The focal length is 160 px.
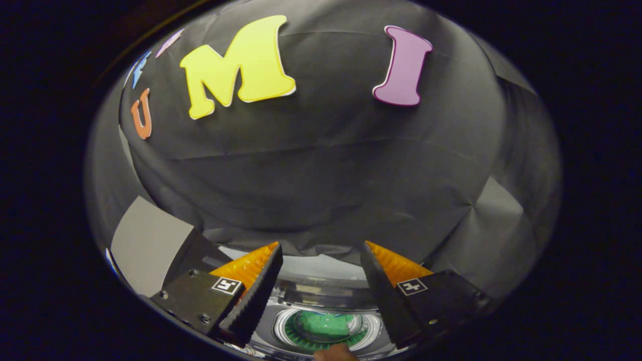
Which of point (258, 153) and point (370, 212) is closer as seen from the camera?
point (258, 153)

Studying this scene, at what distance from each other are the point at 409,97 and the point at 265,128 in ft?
1.294

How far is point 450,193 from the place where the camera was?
1.320ft

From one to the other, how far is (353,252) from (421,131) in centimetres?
90.6

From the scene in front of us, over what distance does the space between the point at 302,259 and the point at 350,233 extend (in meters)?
0.475

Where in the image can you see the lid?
(325, 293)

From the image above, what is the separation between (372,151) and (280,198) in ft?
1.303

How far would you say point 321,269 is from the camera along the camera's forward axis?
0.969m

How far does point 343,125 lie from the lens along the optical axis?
397mm

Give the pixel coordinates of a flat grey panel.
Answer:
(147, 245)

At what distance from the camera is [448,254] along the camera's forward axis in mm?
421

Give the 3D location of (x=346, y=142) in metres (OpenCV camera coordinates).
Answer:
(0.059, -0.130, 0.434)

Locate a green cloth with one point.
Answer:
[324,325]

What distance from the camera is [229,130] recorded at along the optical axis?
1.290 feet

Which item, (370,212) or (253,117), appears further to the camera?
(370,212)

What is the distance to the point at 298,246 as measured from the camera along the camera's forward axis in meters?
0.990

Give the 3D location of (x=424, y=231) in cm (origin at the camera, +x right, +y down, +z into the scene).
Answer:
(39.3, 22.2, 53.0)

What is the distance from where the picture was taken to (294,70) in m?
0.279

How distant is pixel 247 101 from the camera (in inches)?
12.93

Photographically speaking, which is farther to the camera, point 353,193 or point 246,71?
point 353,193
